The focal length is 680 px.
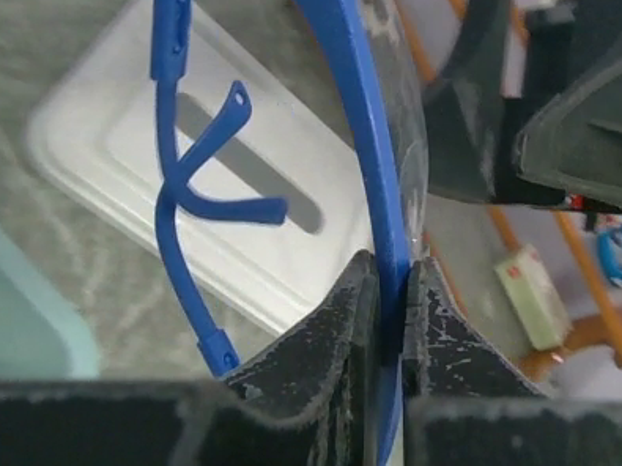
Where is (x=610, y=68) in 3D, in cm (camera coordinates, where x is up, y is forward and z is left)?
(5.5, 21.1, -10.0)

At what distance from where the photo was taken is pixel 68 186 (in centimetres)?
47.7

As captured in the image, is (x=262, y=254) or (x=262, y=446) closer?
(x=262, y=446)

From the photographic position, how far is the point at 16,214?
0.46 metres

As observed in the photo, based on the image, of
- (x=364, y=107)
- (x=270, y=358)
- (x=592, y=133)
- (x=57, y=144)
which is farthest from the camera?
(x=57, y=144)

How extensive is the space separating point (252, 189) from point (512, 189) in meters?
0.32

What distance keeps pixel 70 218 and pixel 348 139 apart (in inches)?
12.01

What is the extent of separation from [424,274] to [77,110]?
1.368 feet

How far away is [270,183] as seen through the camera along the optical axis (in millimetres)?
587

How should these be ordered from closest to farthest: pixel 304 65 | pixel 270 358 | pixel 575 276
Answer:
pixel 270 358
pixel 304 65
pixel 575 276

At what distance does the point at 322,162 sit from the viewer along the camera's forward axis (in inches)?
25.20

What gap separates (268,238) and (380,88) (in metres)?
0.45

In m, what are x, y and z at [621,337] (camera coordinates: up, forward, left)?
(-0.105, 0.641, -0.308)

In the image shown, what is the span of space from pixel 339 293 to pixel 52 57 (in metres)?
0.45

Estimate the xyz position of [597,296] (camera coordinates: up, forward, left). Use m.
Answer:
(-0.064, 0.637, -0.281)

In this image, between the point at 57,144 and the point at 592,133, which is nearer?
the point at 592,133

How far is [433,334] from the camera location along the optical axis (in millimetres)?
97

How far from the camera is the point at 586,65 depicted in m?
0.26

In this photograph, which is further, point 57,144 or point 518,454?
point 57,144

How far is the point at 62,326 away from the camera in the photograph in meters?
0.30

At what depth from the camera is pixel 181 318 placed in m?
0.51

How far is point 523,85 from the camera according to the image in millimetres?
298

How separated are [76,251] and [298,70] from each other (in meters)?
0.30
